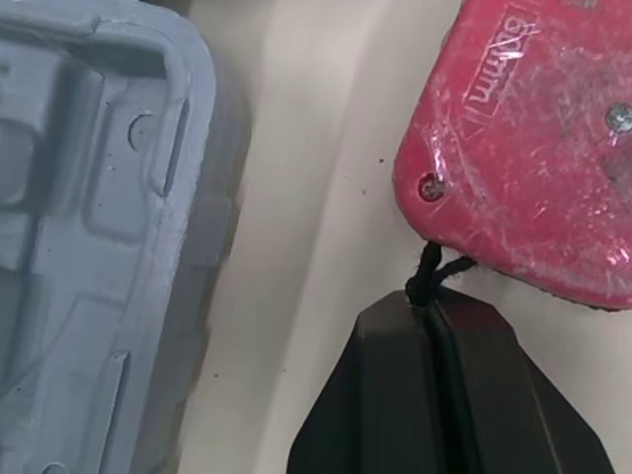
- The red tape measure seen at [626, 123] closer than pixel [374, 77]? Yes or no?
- Yes.
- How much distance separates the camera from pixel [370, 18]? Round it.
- Roughly 11 cm.
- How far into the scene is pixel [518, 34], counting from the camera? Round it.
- The depth is 9 cm.
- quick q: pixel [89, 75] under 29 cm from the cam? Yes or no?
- Yes.
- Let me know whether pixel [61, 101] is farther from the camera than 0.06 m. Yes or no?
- Yes.
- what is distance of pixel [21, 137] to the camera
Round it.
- Depth: 11 cm.
